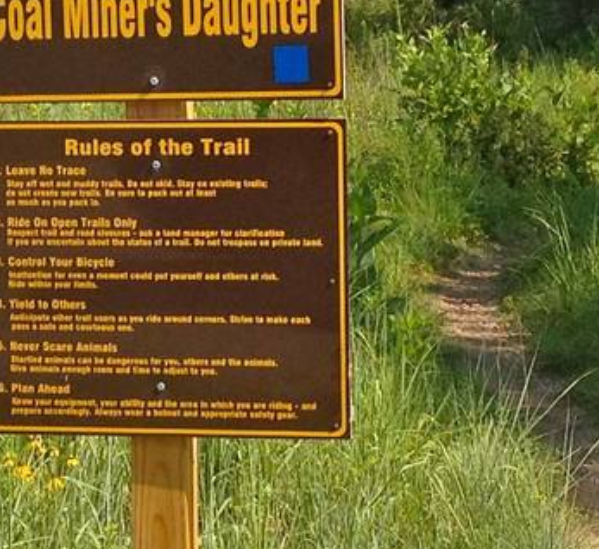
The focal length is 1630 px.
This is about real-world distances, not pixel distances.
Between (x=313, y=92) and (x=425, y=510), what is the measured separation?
216 centimetres

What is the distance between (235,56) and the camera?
3107mm

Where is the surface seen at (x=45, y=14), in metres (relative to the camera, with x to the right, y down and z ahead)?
(-0.50, -0.51, 3.16)

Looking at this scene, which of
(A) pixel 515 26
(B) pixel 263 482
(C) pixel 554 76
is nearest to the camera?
(B) pixel 263 482

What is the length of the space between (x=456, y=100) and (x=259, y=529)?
8151 millimetres

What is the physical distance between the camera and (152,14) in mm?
3125

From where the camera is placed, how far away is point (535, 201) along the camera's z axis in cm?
1118

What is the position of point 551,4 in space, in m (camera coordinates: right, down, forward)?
(3.06, -3.27, 19.70)

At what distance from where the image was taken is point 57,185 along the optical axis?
3.14m

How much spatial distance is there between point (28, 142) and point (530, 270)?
6679 millimetres

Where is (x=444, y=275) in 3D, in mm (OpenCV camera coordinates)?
(888, 4, 10033)

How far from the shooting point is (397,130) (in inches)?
473

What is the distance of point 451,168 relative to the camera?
11636 mm

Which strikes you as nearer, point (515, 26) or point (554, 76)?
point (554, 76)

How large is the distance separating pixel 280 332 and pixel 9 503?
1374 millimetres

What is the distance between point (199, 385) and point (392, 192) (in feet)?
25.7

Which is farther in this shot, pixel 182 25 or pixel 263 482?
pixel 263 482

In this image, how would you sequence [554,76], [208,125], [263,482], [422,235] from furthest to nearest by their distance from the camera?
[554,76] > [422,235] > [263,482] > [208,125]

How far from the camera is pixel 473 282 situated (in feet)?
32.5

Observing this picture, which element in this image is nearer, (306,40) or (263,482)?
(306,40)

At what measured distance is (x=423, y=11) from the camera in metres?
27.7

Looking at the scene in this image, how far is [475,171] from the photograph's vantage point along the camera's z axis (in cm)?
1194

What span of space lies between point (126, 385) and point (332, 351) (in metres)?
0.40
